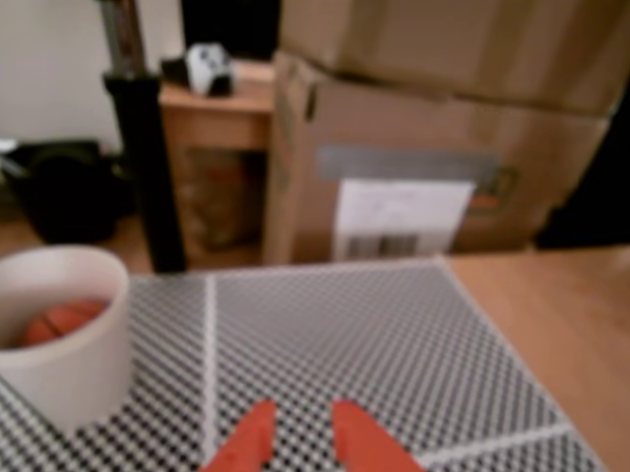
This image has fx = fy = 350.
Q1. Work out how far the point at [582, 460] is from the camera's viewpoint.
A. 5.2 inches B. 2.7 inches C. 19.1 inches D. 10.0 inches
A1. D

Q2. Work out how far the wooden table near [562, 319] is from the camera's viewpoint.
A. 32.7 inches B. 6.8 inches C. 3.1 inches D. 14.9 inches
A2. D

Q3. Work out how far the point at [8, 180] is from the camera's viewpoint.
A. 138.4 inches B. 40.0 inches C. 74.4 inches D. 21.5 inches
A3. B

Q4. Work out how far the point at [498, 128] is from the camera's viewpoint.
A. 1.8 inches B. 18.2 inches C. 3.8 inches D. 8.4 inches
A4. B

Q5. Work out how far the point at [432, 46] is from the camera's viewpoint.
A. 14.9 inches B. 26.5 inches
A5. A

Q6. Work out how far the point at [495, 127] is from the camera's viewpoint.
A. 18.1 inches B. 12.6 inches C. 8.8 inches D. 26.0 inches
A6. A

